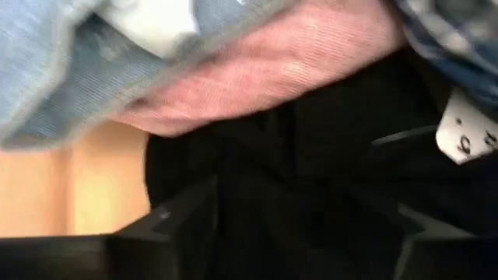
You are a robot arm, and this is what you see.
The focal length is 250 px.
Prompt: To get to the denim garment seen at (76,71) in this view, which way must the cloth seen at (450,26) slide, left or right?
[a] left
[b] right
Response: [a]

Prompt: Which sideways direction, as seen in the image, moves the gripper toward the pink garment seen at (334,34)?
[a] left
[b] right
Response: [b]

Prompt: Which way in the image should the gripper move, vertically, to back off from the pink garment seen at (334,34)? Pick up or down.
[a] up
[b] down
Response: [b]

